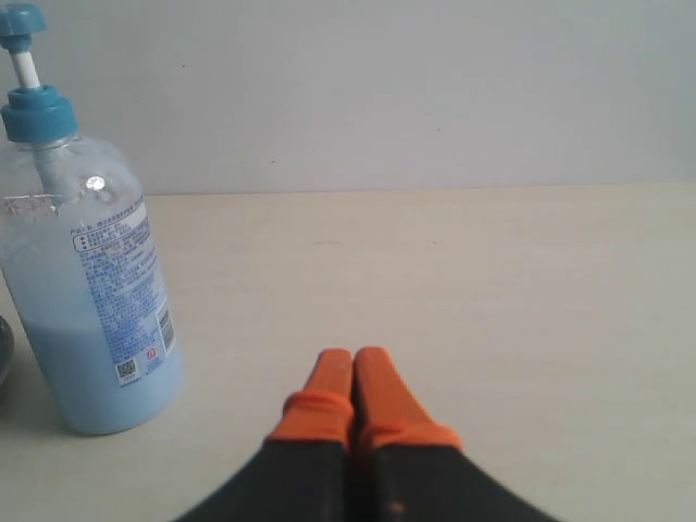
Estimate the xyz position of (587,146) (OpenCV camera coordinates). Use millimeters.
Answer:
(288, -112, 646)

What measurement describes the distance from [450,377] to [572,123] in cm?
38.9

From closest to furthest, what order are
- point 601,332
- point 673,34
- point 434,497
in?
point 434,497 → point 601,332 → point 673,34

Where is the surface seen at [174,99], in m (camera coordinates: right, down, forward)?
(-0.202, -0.165, 0.634)

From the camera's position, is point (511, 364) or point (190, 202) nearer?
point (511, 364)

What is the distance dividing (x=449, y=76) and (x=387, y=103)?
0.247 ft

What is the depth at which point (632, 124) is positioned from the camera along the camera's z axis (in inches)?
24.79

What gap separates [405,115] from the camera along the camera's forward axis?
2.072ft

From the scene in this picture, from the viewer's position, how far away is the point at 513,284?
1.609 ft

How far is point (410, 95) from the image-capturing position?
61.8cm

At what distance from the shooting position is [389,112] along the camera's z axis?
2.065 feet

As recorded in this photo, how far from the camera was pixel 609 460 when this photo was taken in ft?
1.070

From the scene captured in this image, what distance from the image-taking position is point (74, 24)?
0.595 meters

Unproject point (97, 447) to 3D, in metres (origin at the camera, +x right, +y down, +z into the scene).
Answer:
(-0.159, 0.133, 0.346)

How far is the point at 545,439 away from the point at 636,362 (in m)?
0.111

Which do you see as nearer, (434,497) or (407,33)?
(434,497)

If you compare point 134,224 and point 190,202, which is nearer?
point 134,224

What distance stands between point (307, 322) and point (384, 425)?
0.371 m

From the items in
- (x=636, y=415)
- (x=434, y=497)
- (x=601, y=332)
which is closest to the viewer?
(x=434, y=497)

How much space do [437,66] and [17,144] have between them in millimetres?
441

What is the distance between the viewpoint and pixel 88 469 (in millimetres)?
331

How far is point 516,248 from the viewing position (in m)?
0.546

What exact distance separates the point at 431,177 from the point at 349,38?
0.195 meters
